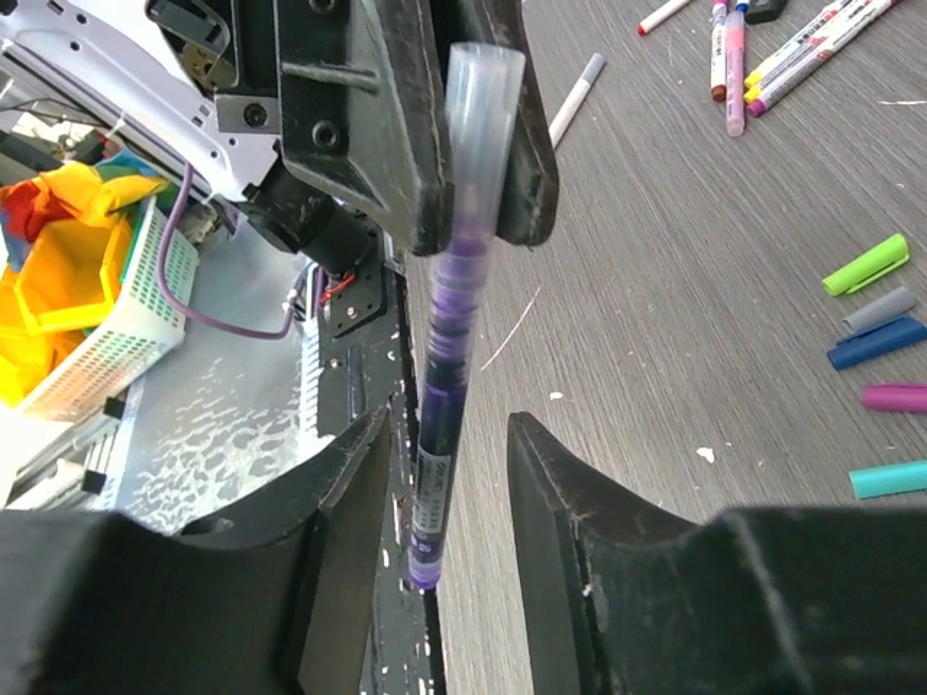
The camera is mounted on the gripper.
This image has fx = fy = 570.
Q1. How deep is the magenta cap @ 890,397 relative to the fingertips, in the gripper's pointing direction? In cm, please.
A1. It's 7.2cm.

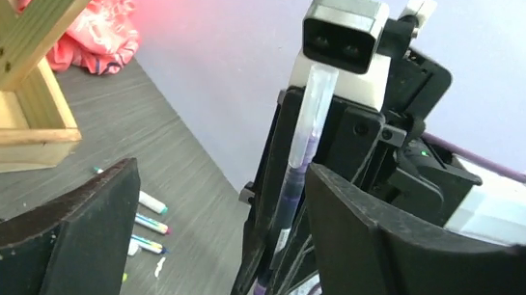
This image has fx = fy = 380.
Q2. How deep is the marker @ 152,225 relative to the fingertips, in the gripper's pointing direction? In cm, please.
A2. It's 11.6cm.

